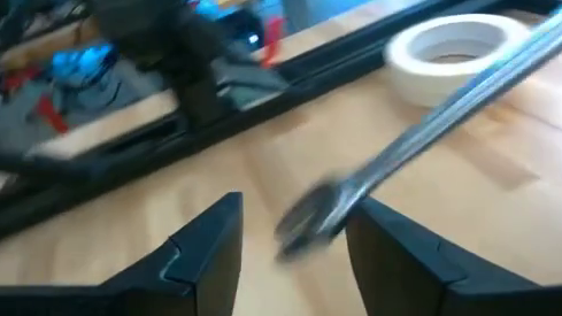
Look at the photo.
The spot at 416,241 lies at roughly 3.0 in from the camera.
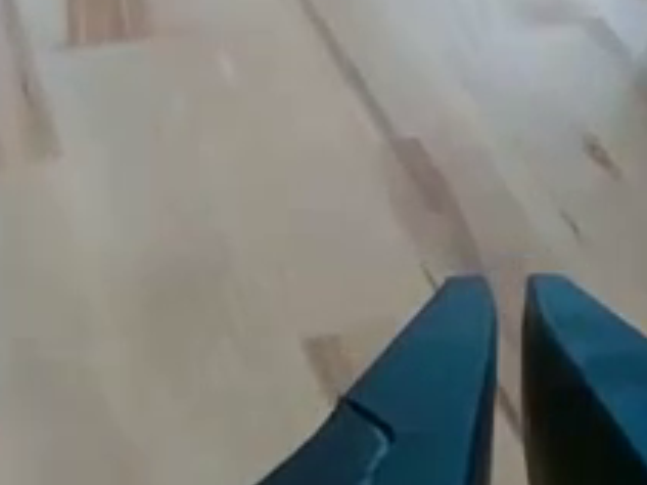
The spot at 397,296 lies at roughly 11.4 in from the camera.
